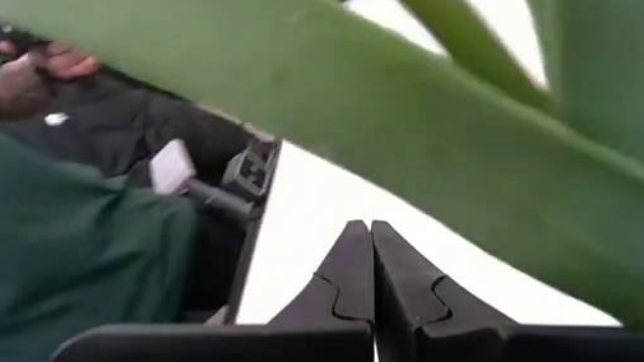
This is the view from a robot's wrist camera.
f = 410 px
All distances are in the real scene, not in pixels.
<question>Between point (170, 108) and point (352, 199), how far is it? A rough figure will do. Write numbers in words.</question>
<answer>thirty-five inches</answer>
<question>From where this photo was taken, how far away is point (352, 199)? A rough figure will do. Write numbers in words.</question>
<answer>sixteen inches</answer>
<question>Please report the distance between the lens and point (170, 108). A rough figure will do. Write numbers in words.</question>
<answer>forty-six inches</answer>
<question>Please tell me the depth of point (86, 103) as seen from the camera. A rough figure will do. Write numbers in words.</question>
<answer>forty-three inches</answer>
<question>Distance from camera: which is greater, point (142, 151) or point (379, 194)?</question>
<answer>point (142, 151)</answer>
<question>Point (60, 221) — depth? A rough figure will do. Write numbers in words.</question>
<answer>twenty inches</answer>
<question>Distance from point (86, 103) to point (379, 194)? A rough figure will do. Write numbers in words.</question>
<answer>forty inches</answer>
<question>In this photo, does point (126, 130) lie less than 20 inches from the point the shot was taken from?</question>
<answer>no</answer>
